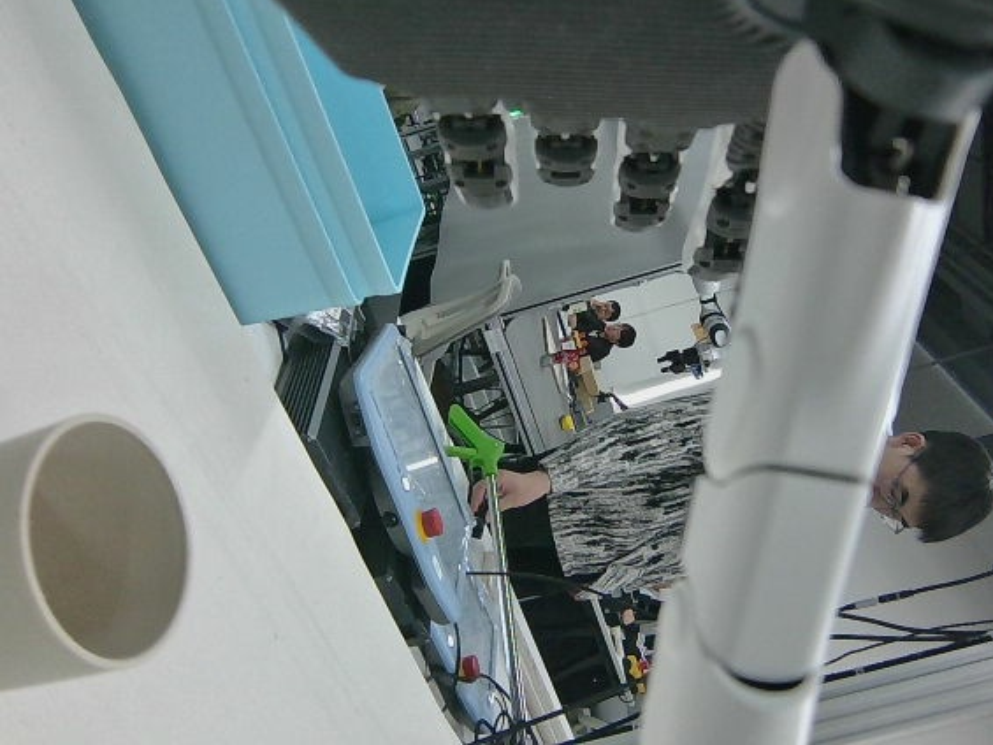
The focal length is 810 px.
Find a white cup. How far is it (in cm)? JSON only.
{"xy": [92, 517], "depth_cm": 28.4}
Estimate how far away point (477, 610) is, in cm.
116.8
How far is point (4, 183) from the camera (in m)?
0.398
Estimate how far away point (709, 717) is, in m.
0.103
